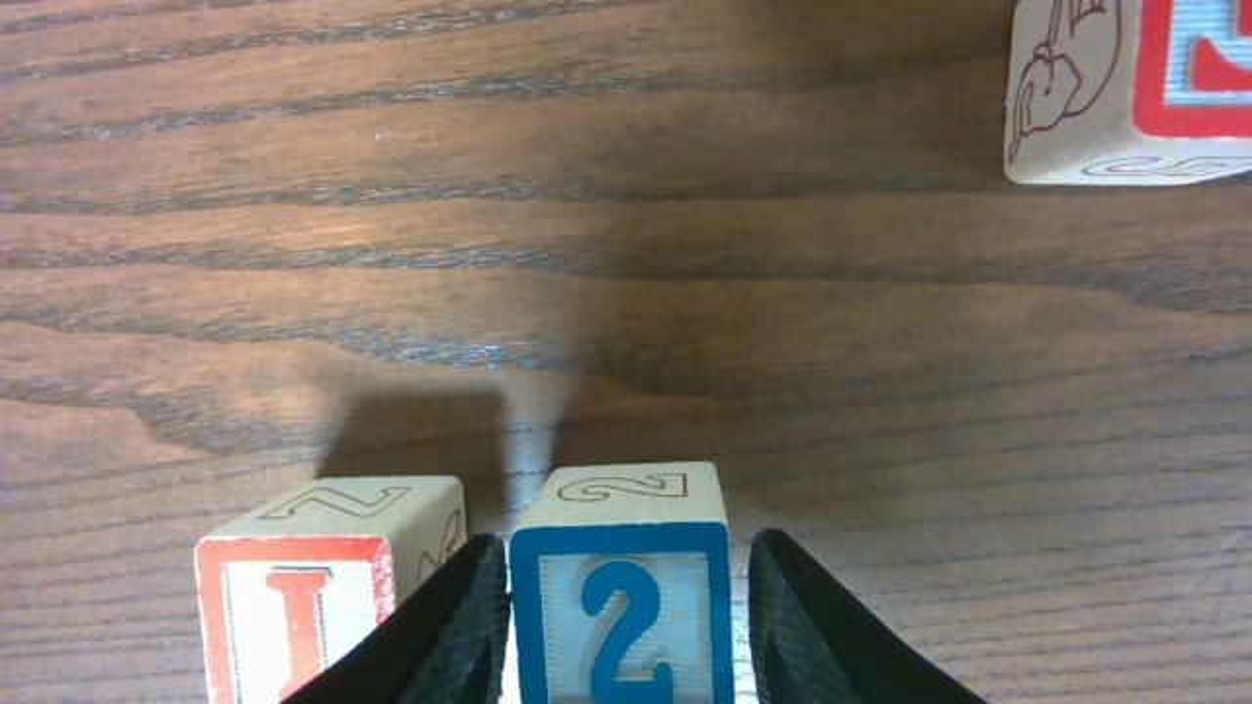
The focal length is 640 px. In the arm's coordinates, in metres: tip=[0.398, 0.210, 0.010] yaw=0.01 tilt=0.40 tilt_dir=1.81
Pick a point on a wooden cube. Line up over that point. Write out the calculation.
Wooden cube: pixel (1127, 67)
Spot straight below the gripper: (618, 581)
Offset right in the image ≈ 0.063 m
Offset up in the image ≈ 0.070 m
Image right, in the arm's axes = (cos(yaw), sin(yaw)) = (cos(0.01), sin(0.01)) = (1.000, 0.010)
Image up, in the arm's axes = (-sin(yaw), cos(yaw)) = (-0.010, 1.000)
Move = offset right × image right + offset up × image up = 0.063 × (1.000, 0.010) + 0.070 × (-0.010, 1.000) = (0.062, 0.071) m
Target = tip + move = (0.398, 0.210) + (0.062, 0.071) = (0.460, 0.281) m
Length of the move = √(0.062² + 0.071²) = 0.094 m
Lined up before the move (within 0.02 m)? 0.094 ≥ 0.02, so no
